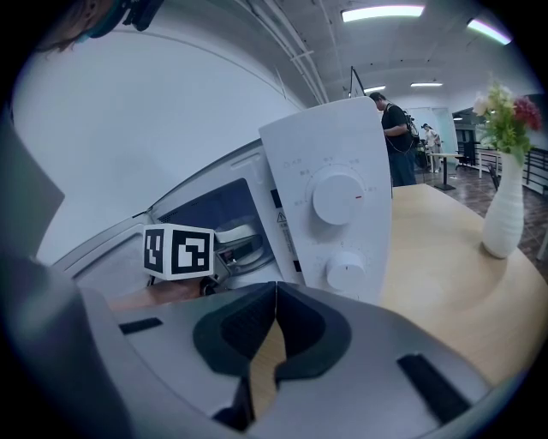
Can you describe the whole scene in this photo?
A wide-angle camera looks past a gripper at a white appliance with two dials and an open door, standing on a light wooden table. A cube with black and white square markers is in front of the appliance's opening, and a white vase of flowers stands on the right side of the table. People and tables can be seen in the room behind, under bright ceiling lights.
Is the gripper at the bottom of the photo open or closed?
Closed, or nearly so.
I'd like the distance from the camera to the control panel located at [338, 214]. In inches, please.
3.5 in
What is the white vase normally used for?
It is normally used for holding and displaying flowers.
